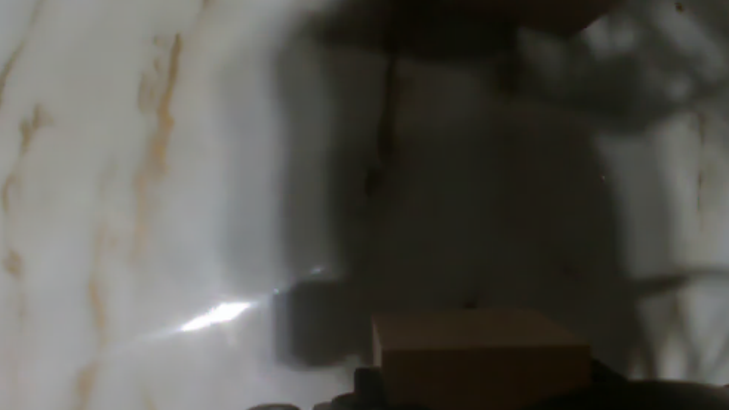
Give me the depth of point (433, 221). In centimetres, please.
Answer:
27.5 centimetres.
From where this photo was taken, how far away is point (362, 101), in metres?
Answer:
0.273 metres.
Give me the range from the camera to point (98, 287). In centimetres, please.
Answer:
25.9 centimetres.
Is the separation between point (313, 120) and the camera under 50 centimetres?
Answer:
Yep.
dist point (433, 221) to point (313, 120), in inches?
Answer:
2.5 inches.
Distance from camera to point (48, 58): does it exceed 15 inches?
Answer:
Nope.
